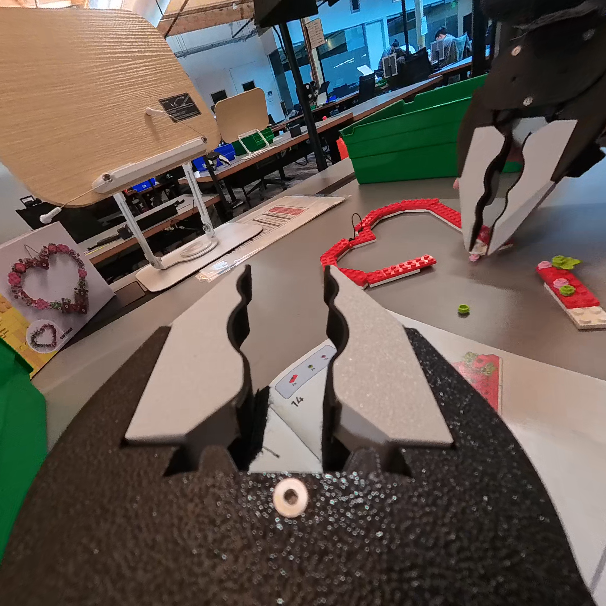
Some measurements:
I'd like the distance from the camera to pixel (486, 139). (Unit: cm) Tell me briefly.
Somewhere near 24.7cm.

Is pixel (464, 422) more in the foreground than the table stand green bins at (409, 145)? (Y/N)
Y

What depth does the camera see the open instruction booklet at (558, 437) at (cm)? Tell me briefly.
Roughly 14.4cm.

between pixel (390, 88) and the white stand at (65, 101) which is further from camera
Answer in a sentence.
Pixel (390, 88) lies farther out.

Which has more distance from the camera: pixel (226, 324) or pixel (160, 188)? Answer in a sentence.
The farther one is pixel (160, 188).

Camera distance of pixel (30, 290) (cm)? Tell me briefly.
Somewhere near 35.4cm.

